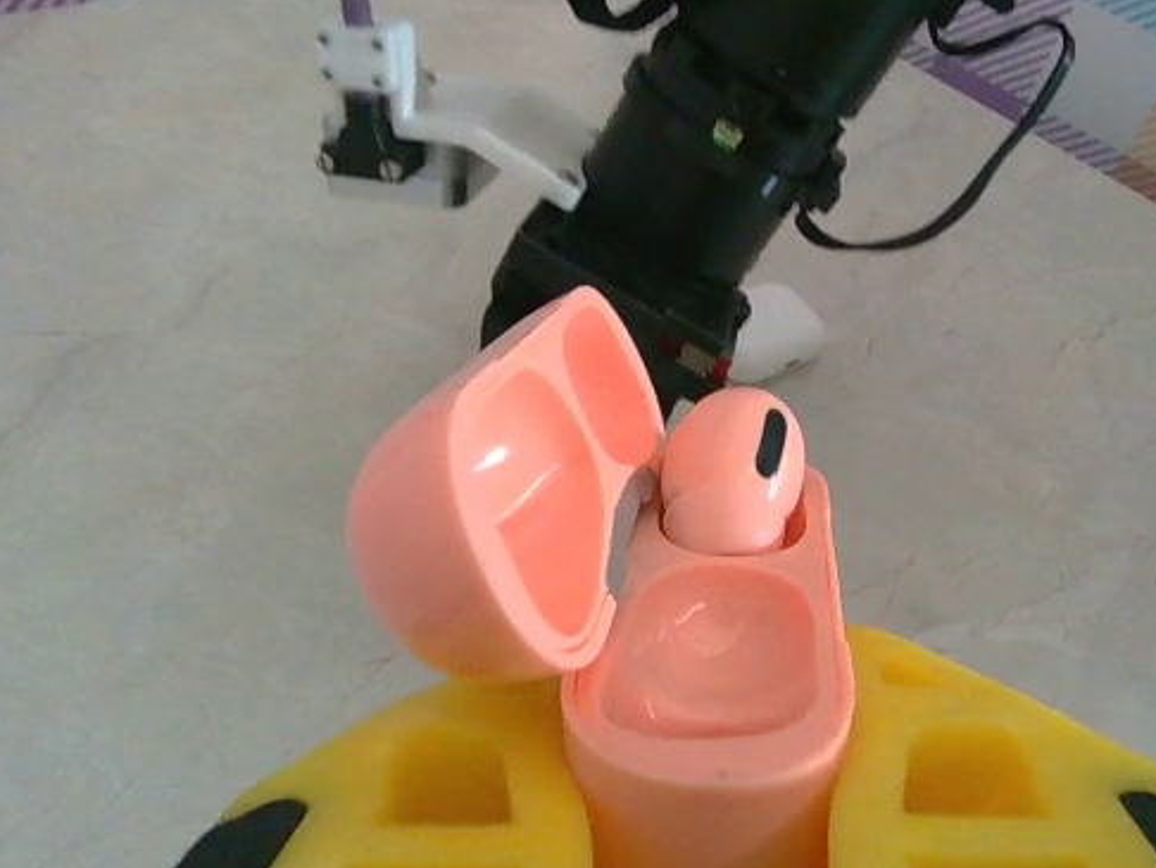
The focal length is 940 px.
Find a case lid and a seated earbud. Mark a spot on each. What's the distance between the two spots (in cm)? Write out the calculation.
Case lid: at (484, 502), depth ≈ 5.9 cm
Seated earbud: at (731, 467), depth ≈ 9.0 cm
Difference in the image plane ≈ 1.7 cm
Depth difference = 9.0 − 5.9 = 3.1 cm
Total distance = √(difference in the image plane² + depth difference²) = √(1.7² + 3.1²) = 3.5 cm
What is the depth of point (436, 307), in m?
0.411
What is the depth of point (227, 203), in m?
0.432
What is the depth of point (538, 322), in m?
0.087
